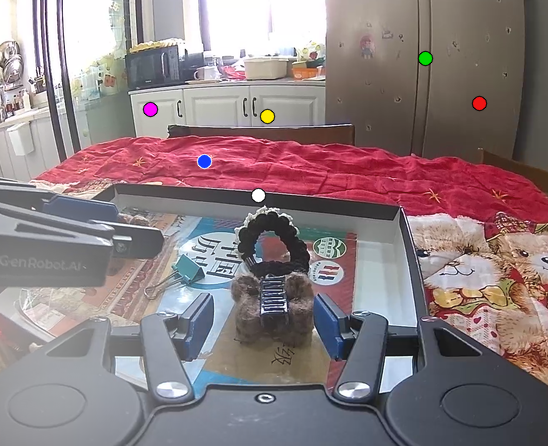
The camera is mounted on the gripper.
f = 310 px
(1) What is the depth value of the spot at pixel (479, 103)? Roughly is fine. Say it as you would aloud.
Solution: One hundred four centimetres.
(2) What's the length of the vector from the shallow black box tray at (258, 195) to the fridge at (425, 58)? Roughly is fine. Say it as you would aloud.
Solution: One hundred seventeen centimetres.
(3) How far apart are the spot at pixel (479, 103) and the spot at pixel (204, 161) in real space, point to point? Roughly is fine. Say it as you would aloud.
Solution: One hundred twenty-one centimetres.
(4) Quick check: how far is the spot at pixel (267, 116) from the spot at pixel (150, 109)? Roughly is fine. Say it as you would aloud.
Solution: Eighty-three centimetres.
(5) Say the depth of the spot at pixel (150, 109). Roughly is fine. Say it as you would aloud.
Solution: One hundred eighty-nine centimetres.
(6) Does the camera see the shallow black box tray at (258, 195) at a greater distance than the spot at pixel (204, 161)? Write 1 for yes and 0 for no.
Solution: 0
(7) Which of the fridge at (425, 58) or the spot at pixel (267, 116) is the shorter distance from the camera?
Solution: The fridge at (425, 58).
